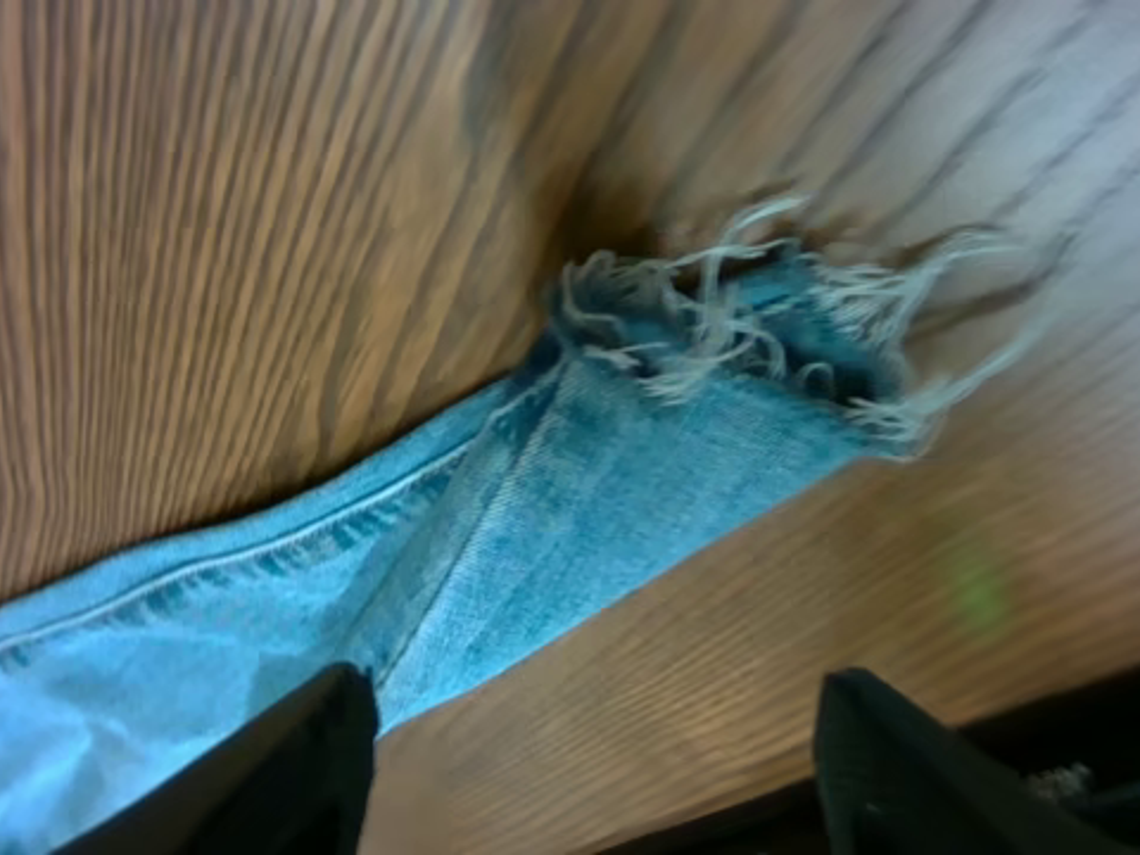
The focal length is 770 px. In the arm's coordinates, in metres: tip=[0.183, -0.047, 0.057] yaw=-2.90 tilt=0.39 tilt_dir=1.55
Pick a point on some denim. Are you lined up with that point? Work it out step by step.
Denim: at (673, 416)
Spot straight below the gripper: (628, 404)
Offset right in the image ≈ 0.008 m
Offset up in the image ≈ -0.003 m
Image right, in the arm's axes = (cos(yaw), sin(yaw)) = (cos(-2.90), sin(-2.90)) = (-0.971, -0.239)
Image up, in the arm's axes = (-sin(yaw), cos(yaw)) = (0.239, -0.971)
Move = offset right * image right + offset up * image up = 0.008 * (-0.971, -0.239) + (-0.003) * (0.239, -0.971) = (-0.008, 0.001) m
Target = tip + move = (0.183, -0.047) + (-0.008, 0.001) = (0.175, -0.046) m
Length of the move = sqrt((-0.008)^2 + 0.001^2) = 0.008 m
Lined up (within 0.02 m)? 0.008 < 0.02, so yes
